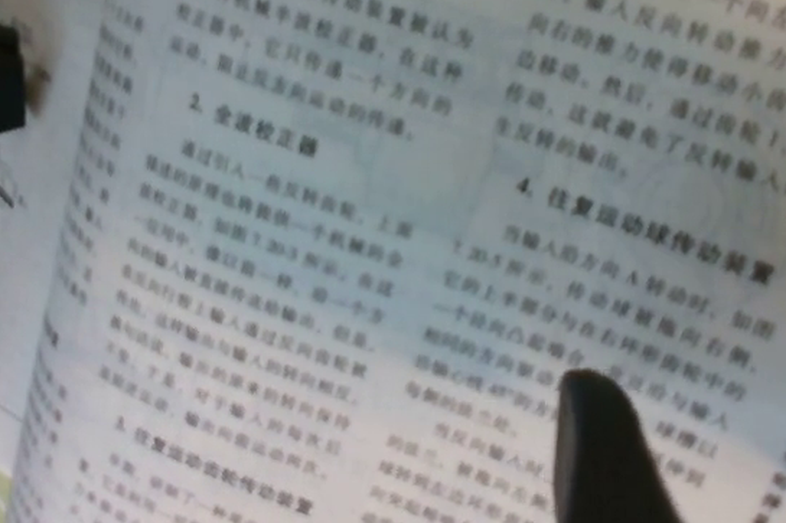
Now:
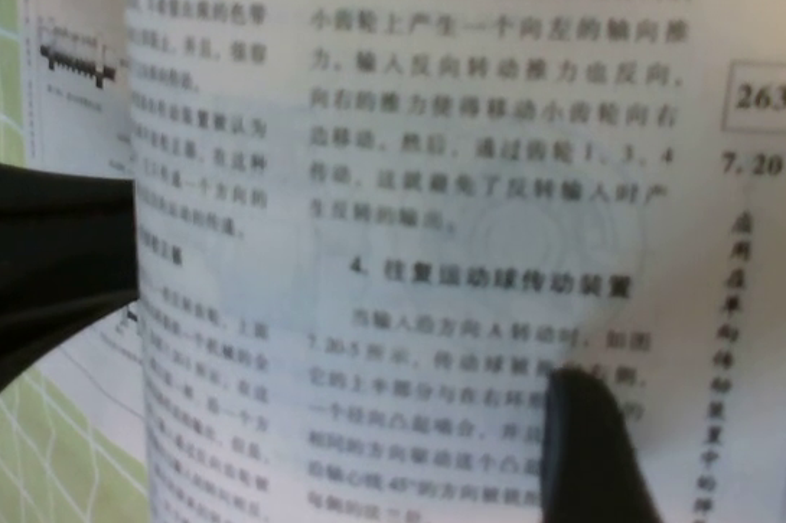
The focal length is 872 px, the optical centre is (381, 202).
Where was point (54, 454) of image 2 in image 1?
out of view
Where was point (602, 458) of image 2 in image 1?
on the gripper
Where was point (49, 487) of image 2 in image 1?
out of view
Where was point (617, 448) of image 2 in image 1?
on the gripper
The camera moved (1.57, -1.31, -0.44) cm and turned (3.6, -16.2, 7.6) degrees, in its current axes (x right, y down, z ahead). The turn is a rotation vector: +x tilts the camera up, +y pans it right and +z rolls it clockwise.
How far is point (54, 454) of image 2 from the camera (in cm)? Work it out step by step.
Match in image 1: out of view, so can't triangulate
Depth by eye ≈ 40.0 cm
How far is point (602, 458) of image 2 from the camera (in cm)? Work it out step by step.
Match in image 1: it moves with the camera, so can't triangulate
Depth by eye ≈ 9.1 cm
